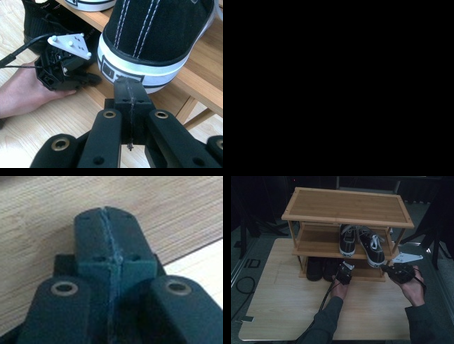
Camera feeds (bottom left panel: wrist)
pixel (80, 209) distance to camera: 12.3 cm.
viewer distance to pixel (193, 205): 12.8 cm.
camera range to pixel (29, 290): 10.9 cm.
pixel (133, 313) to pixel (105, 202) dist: 5.5 cm.
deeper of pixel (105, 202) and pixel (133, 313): Pixel (105, 202).
